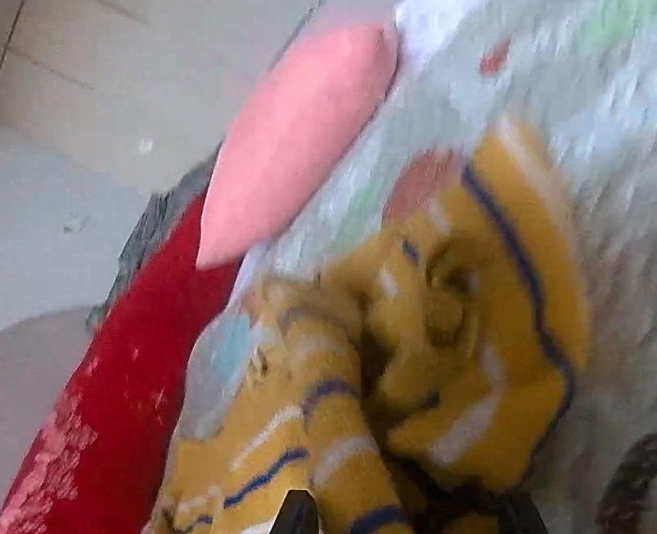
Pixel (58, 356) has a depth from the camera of 1.67m.
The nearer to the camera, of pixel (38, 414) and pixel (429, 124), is pixel (429, 124).
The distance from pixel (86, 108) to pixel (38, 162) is 0.37m.
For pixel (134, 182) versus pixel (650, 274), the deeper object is pixel (134, 182).
